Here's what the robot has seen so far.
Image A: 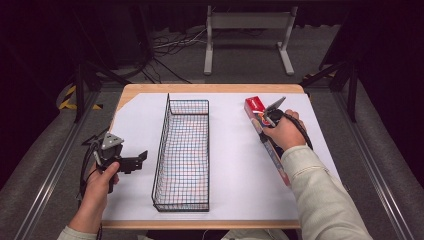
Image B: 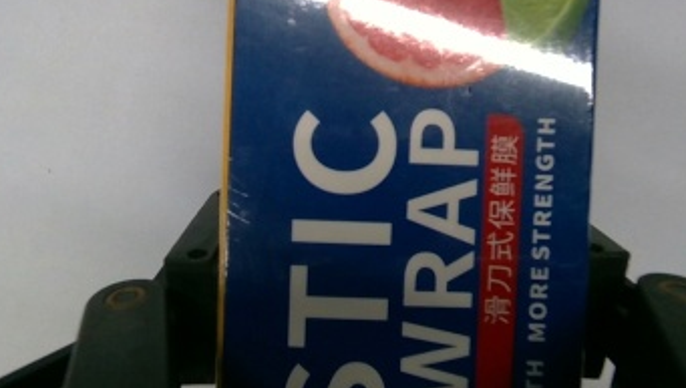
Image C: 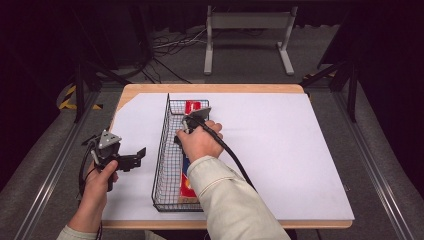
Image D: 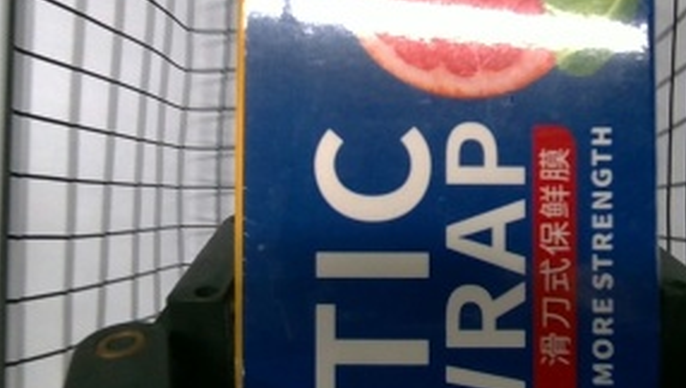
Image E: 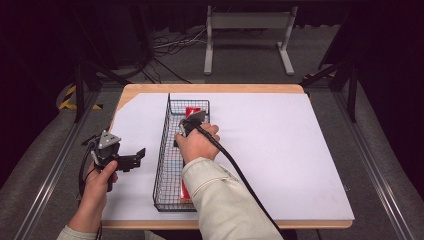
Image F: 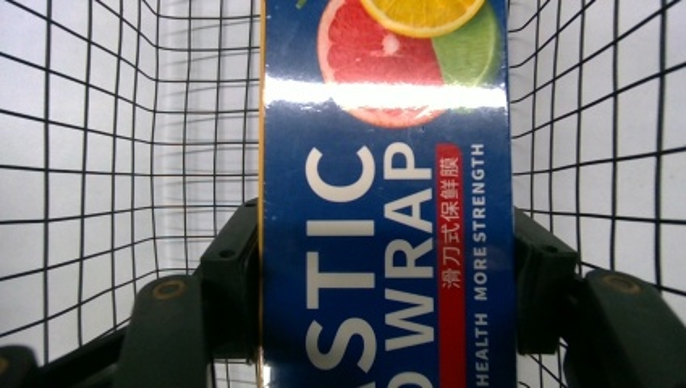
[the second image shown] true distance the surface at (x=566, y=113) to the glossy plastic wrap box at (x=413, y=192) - 0.022 m.
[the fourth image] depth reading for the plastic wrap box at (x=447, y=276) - 0.056 m.
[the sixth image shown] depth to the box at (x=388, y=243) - 0.061 m.
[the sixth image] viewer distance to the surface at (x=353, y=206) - 0.062 m.
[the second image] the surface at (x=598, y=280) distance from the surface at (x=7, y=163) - 0.135 m.
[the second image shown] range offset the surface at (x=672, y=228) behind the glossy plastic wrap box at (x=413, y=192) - 0.067 m.
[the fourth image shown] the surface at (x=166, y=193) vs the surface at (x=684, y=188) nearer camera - The surface at (x=684, y=188).
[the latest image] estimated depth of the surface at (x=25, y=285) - 0.167 m.
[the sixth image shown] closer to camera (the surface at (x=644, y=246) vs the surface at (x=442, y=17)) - The surface at (x=442, y=17).
